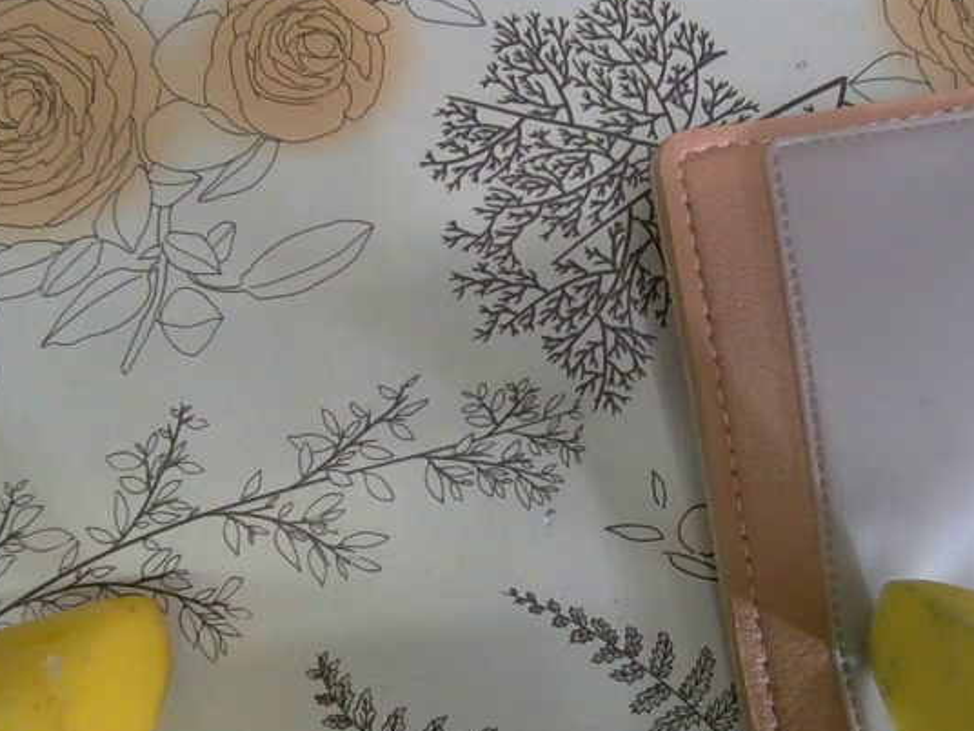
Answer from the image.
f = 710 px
The fingertips will meet the wallet at 874,257 after a gripper-frame move of 0.05 m to the right, 0.04 m up and 0.02 m forward.
